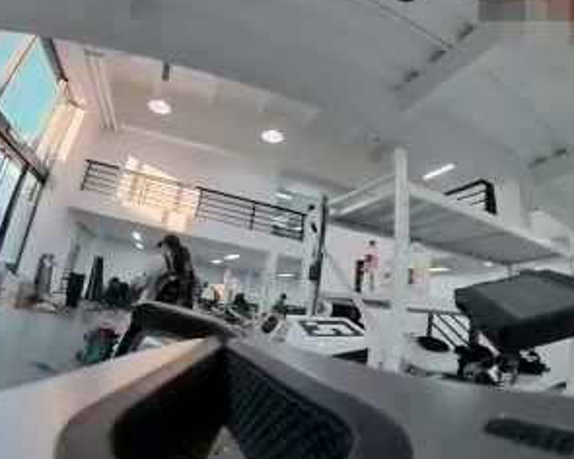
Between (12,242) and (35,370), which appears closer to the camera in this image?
(35,370)

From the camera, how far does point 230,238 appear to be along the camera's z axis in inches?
244.55

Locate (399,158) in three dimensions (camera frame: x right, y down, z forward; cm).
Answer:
(47.7, -28.8, 121.0)

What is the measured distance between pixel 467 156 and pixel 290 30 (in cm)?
196.5

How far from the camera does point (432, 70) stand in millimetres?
1762

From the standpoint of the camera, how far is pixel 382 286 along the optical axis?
1.21 meters

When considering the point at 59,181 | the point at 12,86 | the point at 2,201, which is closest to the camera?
the point at 12,86

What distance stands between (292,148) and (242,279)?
10.508 ft

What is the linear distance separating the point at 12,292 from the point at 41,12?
4.52 meters

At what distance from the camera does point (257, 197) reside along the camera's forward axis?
6558 millimetres

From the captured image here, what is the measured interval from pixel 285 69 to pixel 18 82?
13.729ft

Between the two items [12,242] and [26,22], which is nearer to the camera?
[26,22]

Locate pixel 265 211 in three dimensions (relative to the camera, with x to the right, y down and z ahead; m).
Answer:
(-0.470, -0.412, 6.581)

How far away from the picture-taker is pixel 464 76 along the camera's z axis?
1.62 meters

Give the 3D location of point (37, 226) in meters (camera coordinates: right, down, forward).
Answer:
(-4.732, 0.033, 4.400)

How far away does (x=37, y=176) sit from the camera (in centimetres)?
423.2

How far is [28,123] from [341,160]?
6.68 meters

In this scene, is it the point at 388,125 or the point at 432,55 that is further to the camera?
the point at 388,125

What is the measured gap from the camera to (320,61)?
71.57 inches

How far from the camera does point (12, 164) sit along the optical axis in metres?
3.35

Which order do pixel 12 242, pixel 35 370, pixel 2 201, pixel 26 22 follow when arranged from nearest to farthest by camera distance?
pixel 26 22 < pixel 35 370 < pixel 2 201 < pixel 12 242

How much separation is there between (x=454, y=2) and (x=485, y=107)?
3.422 feet

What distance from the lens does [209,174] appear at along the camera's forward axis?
616.6cm
